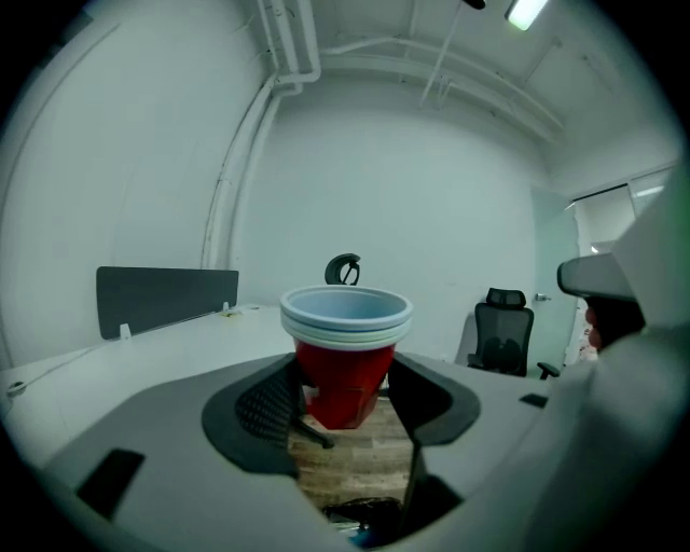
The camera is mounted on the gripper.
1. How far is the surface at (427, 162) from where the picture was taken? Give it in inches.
46.8 inches
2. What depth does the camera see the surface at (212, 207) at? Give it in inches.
30.4 inches
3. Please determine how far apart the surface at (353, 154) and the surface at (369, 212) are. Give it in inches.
21.4 inches
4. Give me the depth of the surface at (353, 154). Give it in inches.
46.1 inches
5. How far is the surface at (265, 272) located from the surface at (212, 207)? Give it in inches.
22.3 inches
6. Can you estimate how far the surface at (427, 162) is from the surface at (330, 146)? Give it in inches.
34.0 inches
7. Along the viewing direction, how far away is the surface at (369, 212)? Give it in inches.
46.5 inches
